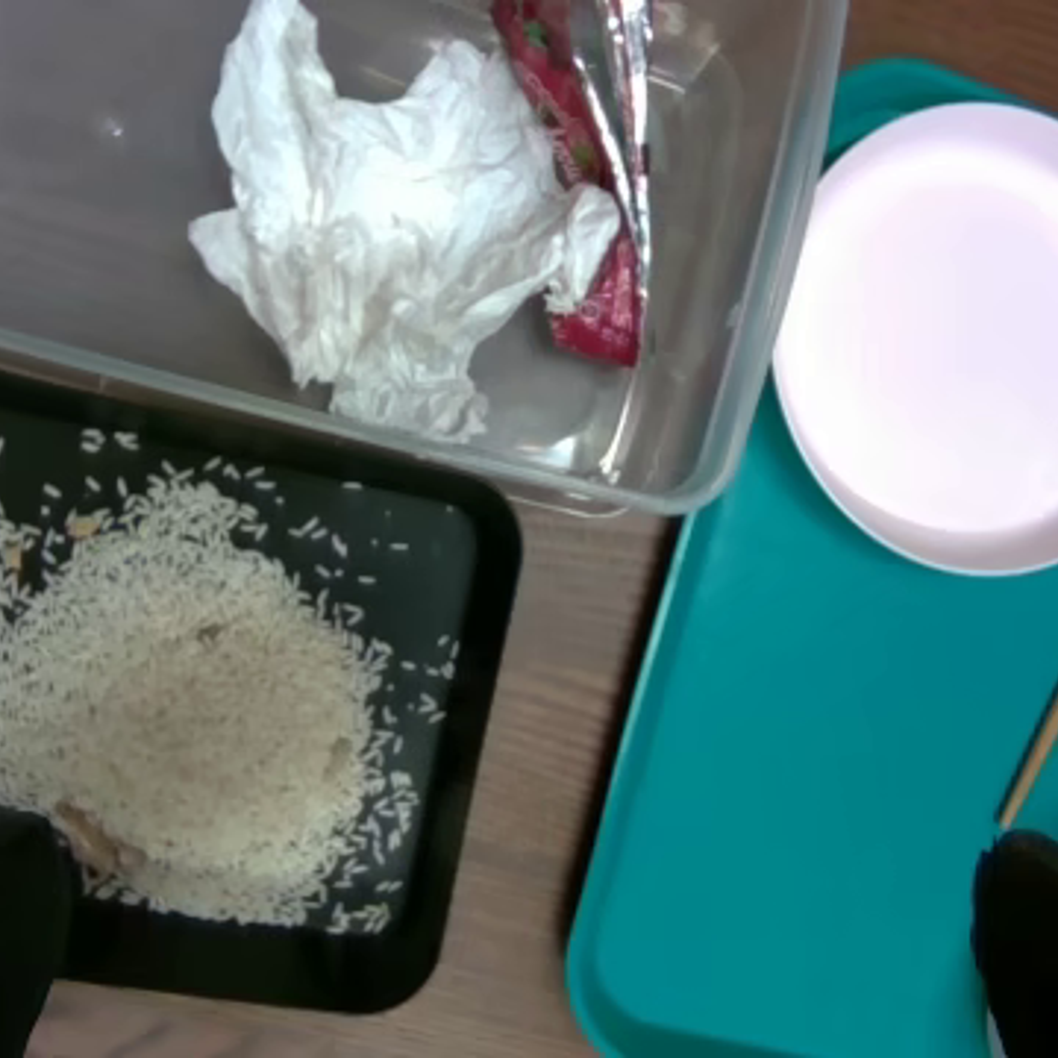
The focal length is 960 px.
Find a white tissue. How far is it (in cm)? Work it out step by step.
Position in the image: (401, 224)
Endpoints: (232, 185), (591, 277)
Apparent size = √((591 − 232)² + (277 − 185)²) = 371 px
Physical size ≈ 12.5 cm
Distance = focal length × physical size / apparent size = 960 × 12.5 / 371 = 32.3 cm
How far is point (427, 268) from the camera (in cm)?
33.1
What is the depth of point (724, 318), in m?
0.294
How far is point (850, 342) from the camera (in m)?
0.385
